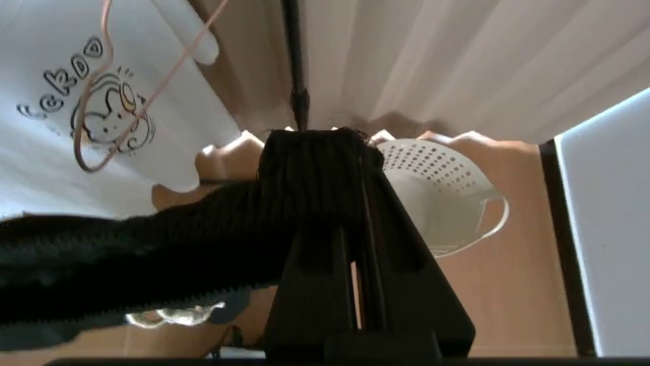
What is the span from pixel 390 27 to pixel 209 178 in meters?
0.92

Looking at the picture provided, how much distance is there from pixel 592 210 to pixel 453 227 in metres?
0.51

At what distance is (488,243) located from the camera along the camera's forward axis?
4.348 feet

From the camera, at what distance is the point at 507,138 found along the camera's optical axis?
4.585 feet

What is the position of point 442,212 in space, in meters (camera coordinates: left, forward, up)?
(-0.440, 1.255, -0.105)

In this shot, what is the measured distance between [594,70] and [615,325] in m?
0.82

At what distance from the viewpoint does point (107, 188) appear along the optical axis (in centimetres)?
72.6

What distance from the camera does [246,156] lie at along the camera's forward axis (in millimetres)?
1390

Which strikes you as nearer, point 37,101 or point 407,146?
point 37,101

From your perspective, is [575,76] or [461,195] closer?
[575,76]

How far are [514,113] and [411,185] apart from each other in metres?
0.44

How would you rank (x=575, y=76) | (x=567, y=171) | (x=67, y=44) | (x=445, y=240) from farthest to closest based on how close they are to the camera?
(x=567, y=171) > (x=445, y=240) > (x=575, y=76) > (x=67, y=44)

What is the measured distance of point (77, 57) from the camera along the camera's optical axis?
19.58 inches

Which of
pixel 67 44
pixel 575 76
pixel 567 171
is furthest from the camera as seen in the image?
pixel 567 171

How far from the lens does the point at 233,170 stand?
53.77 inches

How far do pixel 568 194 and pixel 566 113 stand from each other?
339 mm

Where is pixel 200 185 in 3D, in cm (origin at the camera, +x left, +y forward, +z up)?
(50.5, 133.8, -0.2)

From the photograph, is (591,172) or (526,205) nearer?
(591,172)

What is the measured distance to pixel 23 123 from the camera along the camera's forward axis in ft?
1.63

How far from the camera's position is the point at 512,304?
4.121ft

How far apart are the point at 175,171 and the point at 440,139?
3.362 feet

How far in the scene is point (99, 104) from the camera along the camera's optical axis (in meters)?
0.56

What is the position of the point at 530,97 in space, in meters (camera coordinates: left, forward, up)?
(-0.647, 1.044, 0.278)
